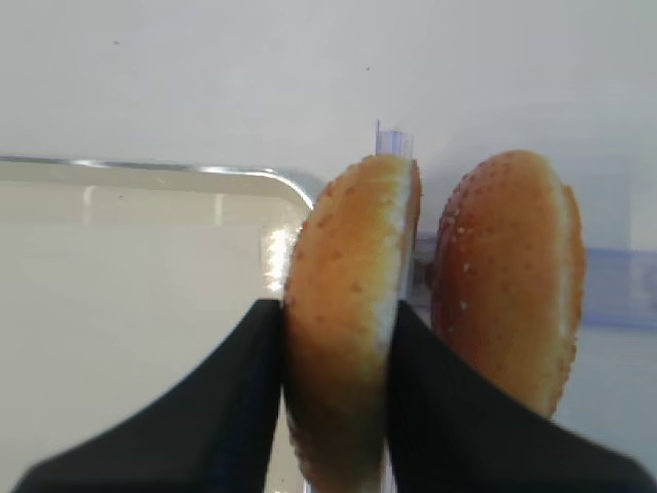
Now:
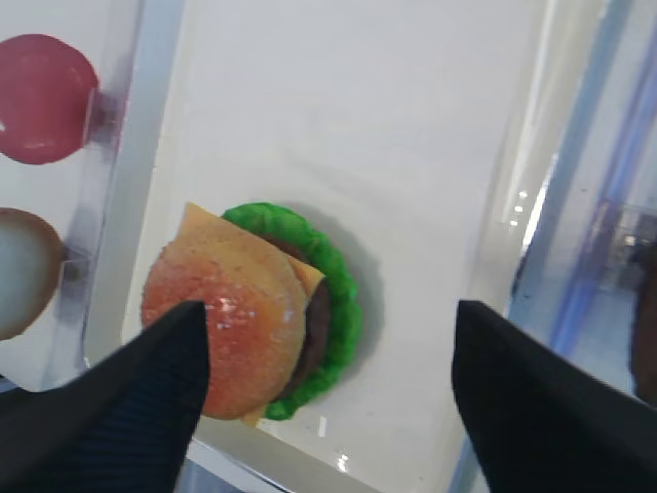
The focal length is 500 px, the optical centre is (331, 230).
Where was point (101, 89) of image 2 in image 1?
out of view
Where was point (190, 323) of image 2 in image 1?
on the gripper
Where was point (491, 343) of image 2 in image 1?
on the gripper
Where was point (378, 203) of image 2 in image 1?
out of view
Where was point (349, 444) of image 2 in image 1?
out of view
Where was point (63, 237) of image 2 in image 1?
out of view
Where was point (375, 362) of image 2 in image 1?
out of view
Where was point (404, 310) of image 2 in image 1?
out of view
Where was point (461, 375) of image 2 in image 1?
on the gripper
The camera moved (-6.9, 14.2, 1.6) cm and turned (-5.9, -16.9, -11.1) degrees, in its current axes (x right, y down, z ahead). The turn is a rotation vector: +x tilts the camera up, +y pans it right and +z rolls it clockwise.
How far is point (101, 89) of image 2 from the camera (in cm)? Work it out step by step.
In image 1: out of view, so can't triangulate
Estimated depth ≈ 34.7 cm
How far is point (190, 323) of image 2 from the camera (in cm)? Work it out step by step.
In image 1: it moves with the camera, so can't triangulate
Estimated depth ≈ 10.6 cm
